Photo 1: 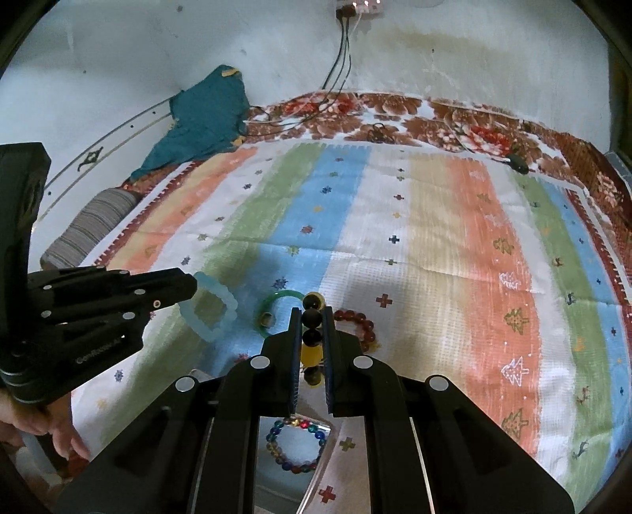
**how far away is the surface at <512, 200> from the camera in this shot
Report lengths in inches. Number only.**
15.1

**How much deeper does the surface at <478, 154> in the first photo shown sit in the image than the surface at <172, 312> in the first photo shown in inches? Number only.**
8.0

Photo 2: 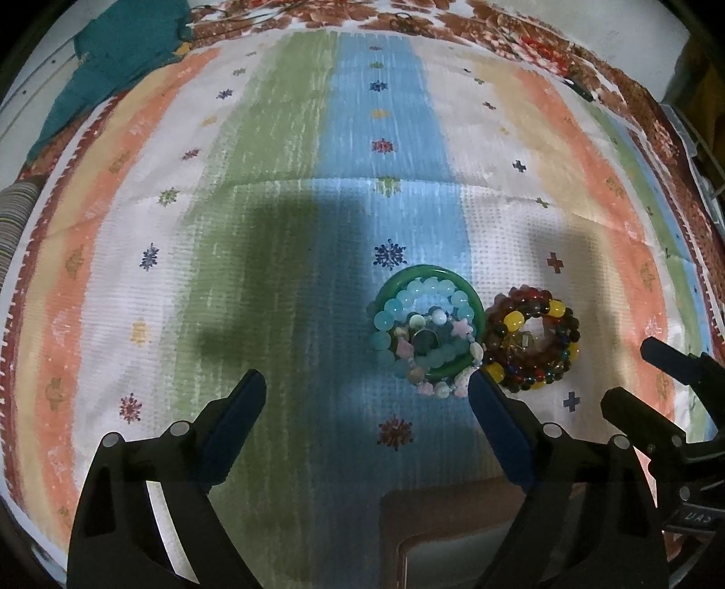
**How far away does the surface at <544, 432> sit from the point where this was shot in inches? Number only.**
2.5

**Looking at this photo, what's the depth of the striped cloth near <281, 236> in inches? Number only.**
7.4

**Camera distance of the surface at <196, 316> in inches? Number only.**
6.4

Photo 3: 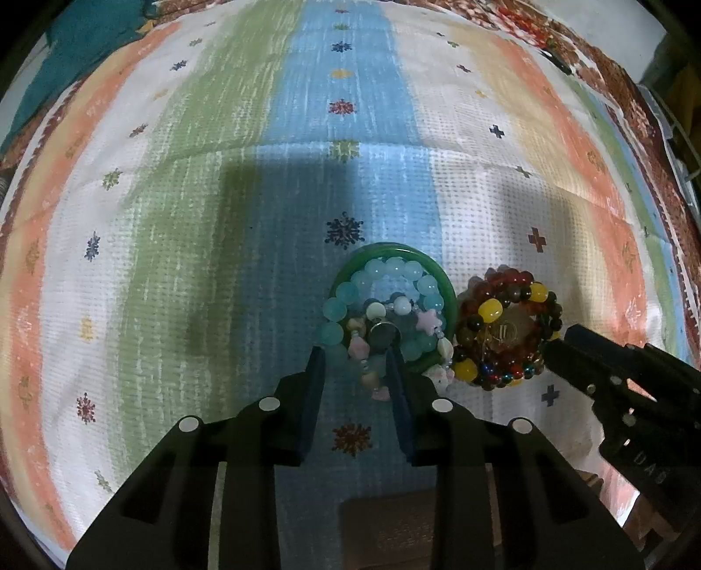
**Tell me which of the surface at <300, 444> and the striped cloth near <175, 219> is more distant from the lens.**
striped cloth near <175, 219>

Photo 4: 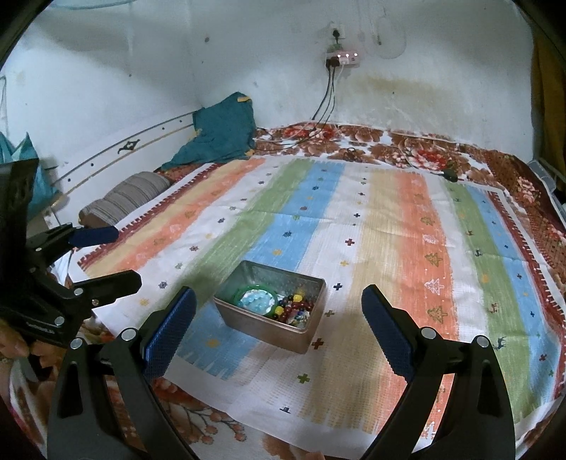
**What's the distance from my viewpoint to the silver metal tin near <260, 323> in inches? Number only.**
10.4

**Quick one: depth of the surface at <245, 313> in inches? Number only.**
10.6

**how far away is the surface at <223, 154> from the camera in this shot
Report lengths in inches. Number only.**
38.3

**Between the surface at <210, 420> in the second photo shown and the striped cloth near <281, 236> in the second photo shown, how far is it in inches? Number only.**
5.6

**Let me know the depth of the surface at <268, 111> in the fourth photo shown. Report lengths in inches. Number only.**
44.6

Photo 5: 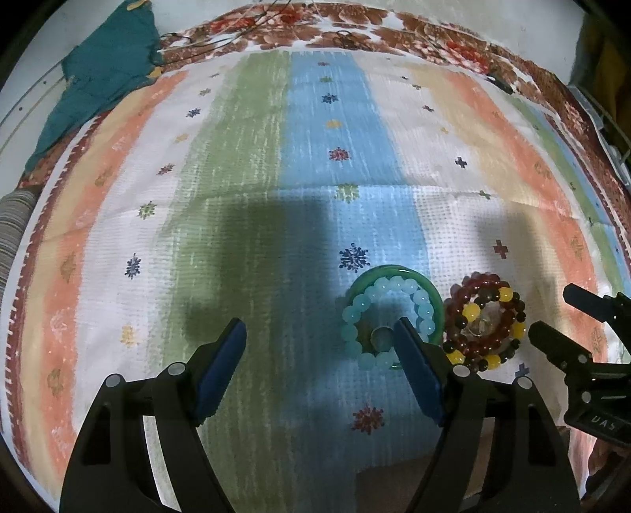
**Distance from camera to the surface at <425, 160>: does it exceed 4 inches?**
yes

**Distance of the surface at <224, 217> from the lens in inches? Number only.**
7.5

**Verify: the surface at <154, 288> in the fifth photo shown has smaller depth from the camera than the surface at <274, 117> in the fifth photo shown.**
yes

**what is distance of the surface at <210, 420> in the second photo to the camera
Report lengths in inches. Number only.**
2.8

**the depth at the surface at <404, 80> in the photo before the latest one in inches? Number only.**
28.5

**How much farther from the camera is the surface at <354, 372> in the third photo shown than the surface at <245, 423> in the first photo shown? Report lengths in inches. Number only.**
3.3

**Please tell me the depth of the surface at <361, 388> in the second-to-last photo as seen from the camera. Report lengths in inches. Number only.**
8.3

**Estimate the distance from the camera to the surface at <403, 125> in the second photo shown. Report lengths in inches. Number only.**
9.3

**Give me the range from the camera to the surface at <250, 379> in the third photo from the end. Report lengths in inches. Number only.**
5.1

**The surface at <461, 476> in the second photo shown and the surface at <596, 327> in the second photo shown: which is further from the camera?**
surface at <596, 327> in the second photo shown

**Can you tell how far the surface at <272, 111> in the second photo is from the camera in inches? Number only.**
9.2

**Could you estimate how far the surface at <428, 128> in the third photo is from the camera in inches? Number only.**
7.1

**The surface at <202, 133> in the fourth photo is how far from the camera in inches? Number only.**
41.8

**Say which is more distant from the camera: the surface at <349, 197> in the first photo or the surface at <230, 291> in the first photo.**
surface at <349, 197> in the first photo

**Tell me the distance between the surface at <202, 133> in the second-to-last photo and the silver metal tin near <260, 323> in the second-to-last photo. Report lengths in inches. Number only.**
44.0

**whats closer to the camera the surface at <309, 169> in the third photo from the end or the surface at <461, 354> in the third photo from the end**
surface at <461, 354> in the third photo from the end

